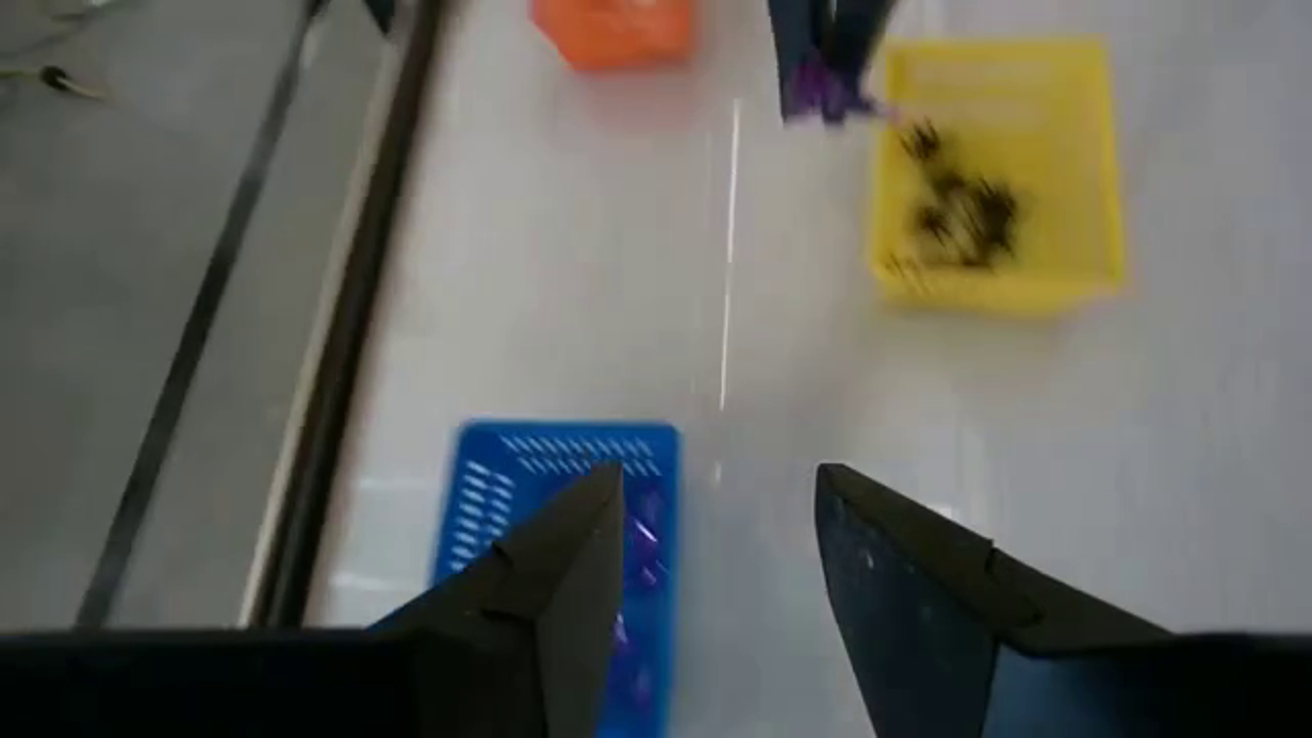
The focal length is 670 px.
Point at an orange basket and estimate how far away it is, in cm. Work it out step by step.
Location: (607, 33)
Endpoints: (546, 34), (691, 34)
Size in the image = 691 - 546 = 145 px
Physical size ≈ 9.8 cm
Depth = focal length * physical size / size in the image = 670 * 9.8 / 145 = 45.3 cm
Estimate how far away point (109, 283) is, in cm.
172.8
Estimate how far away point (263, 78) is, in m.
1.935
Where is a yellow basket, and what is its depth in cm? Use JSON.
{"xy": [1013, 95], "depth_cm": 37.8}
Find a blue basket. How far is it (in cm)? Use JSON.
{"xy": [521, 460], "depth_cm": 35.8}
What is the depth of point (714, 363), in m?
0.380
